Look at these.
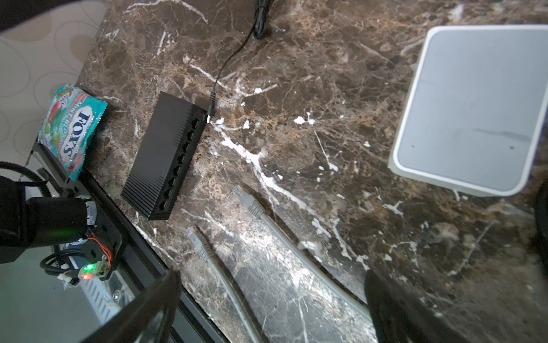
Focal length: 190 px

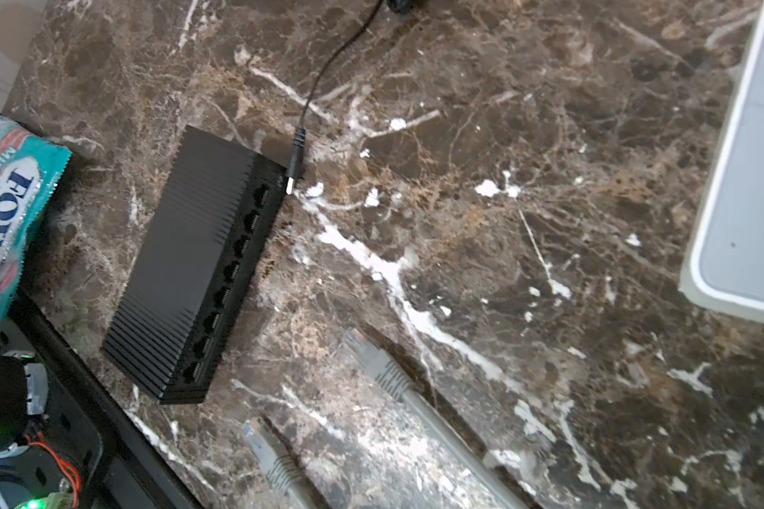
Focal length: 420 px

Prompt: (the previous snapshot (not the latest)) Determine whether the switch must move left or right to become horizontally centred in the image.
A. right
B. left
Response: A

